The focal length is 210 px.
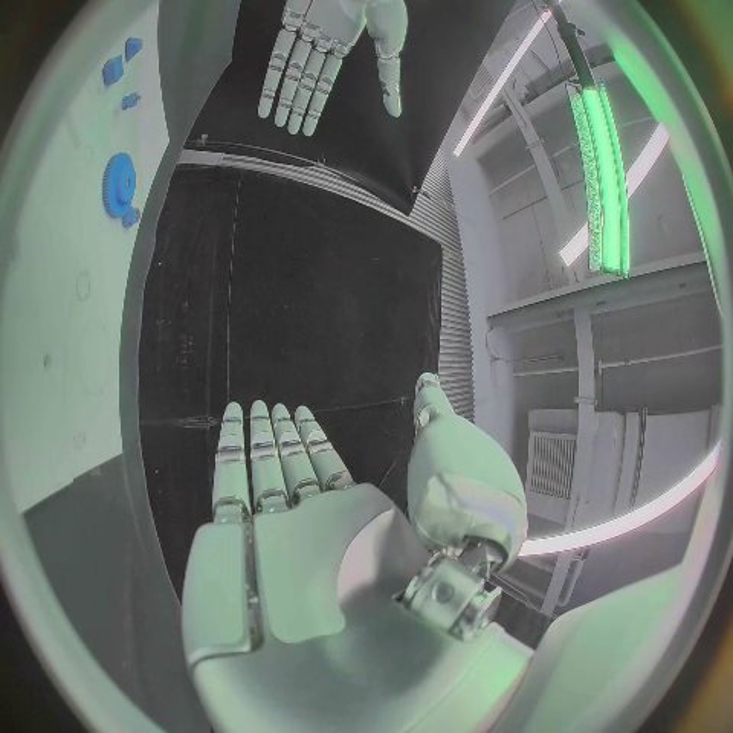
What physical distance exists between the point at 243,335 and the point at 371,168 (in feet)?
2.866

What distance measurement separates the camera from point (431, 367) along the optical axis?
1190 mm

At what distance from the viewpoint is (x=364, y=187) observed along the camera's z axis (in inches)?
36.71

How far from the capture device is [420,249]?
1137 mm

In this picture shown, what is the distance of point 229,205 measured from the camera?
2.071 ft

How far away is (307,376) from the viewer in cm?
82.9

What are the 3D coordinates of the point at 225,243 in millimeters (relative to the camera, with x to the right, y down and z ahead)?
(-514, -376, 638)

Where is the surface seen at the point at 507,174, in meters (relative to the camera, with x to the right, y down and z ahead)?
(1.763, -1.818, 1.656)

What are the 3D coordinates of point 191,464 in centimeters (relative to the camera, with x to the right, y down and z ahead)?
(-62.4, 29.6, 58.1)

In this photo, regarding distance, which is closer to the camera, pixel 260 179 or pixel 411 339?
pixel 260 179

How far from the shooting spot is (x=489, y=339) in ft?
5.313

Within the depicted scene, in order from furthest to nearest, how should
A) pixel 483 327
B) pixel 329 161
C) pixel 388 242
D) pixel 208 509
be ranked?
pixel 483 327, pixel 388 242, pixel 329 161, pixel 208 509

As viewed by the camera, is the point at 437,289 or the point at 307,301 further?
the point at 437,289

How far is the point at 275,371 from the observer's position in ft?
2.508

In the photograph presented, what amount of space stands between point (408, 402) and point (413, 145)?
107.7cm

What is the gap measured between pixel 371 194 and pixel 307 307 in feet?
2.116

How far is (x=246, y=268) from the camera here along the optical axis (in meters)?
0.685

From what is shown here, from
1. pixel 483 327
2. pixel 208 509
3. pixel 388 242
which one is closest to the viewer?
pixel 208 509

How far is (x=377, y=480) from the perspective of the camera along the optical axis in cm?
99.3

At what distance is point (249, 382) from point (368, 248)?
28.75 inches

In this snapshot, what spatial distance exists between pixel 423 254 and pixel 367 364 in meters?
0.673

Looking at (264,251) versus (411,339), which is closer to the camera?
(264,251)

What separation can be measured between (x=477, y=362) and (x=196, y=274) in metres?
1.869
